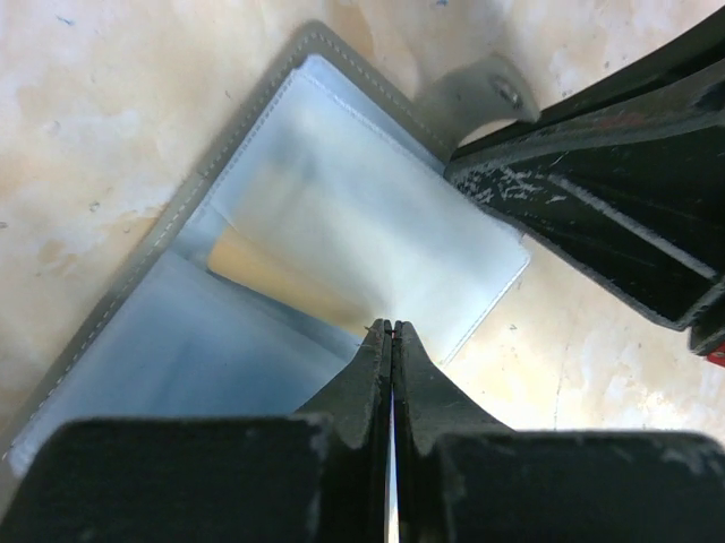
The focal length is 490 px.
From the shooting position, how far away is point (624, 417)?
212 millimetres

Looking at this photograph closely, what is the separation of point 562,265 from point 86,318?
0.17 m

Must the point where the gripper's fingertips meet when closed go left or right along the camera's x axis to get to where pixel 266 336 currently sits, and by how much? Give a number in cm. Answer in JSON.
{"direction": "left", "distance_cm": 3.9}

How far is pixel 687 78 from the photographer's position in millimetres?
98

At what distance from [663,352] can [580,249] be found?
0.383ft

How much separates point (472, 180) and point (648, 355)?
0.447ft

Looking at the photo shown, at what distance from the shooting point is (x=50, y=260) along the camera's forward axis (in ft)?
0.44

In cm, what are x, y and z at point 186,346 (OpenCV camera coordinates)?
(-5.1, 2.2, 14.5)

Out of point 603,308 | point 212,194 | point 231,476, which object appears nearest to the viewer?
point 231,476

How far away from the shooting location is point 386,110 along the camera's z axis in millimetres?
161

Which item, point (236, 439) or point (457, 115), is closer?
point (236, 439)

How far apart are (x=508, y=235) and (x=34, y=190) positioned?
0.14m

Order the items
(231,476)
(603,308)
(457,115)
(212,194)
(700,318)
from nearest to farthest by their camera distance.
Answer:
(231,476)
(700,318)
(212,194)
(457,115)
(603,308)

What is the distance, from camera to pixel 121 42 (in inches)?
5.30

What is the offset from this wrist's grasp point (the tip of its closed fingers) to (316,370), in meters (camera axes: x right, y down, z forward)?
(-0.024, 0.013, 0.010)

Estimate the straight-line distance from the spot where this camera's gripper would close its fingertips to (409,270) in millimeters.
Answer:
25

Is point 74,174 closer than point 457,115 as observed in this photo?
Yes

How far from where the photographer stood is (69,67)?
5.18 inches

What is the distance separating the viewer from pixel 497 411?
0.620 ft

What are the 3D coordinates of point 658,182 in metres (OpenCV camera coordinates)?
(0.072, -0.022, 0.113)

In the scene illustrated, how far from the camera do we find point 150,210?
14.2 cm

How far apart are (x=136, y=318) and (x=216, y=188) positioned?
43mm

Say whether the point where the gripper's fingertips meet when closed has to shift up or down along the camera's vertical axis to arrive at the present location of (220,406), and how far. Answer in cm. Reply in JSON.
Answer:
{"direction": "down", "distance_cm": 2.2}

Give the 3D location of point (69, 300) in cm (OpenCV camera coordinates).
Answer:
(-8.0, 0.8, 13.7)

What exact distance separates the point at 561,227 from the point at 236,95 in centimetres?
10.3

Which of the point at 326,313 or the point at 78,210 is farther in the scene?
the point at 326,313

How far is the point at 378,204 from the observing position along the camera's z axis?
6.17 inches
